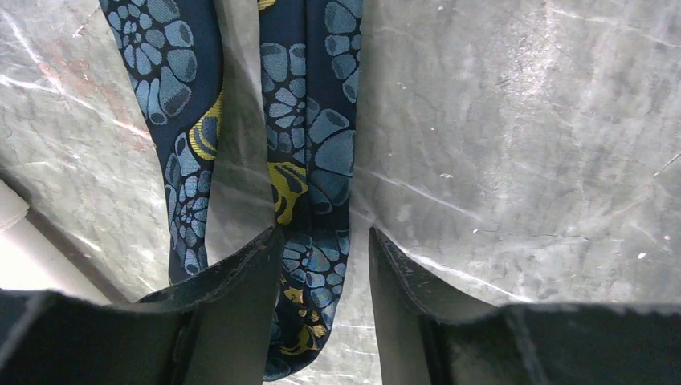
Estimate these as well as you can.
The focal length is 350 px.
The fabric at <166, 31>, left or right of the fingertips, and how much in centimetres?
left 4.9 cm

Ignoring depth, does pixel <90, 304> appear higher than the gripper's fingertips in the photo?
no

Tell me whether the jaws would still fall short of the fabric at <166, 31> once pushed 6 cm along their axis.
no

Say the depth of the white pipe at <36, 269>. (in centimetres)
around 15.8 cm

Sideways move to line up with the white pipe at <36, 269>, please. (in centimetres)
left 13.4 cm

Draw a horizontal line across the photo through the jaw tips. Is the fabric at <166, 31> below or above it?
above

